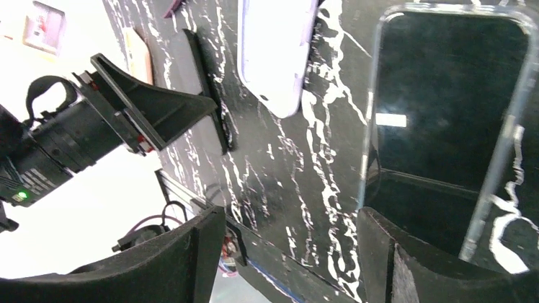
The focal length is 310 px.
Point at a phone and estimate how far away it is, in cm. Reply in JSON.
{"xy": [459, 55], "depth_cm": 13.5}
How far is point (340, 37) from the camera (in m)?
0.192
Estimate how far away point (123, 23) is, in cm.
54.2
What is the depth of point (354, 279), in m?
0.278
